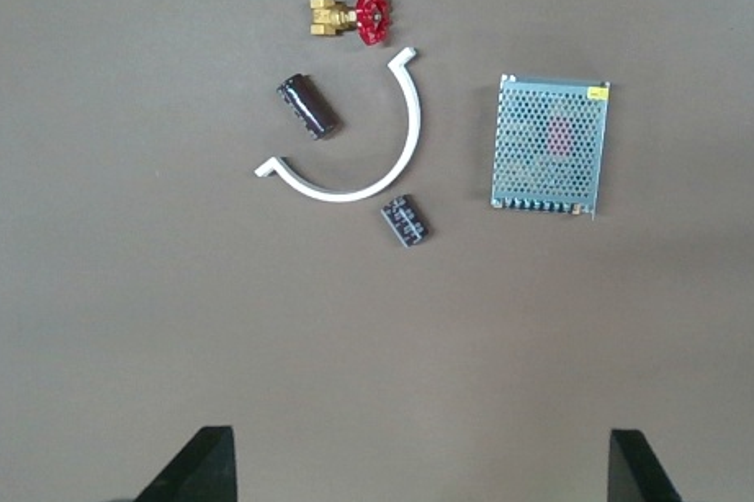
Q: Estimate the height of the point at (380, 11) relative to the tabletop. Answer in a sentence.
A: It's 2.6 cm up.
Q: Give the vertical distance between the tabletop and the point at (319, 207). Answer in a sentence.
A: It's 0.0 cm up.
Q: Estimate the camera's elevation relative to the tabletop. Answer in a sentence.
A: The camera is at 63.4 cm.
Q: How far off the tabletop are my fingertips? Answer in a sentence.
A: The drop is 48.8 cm.
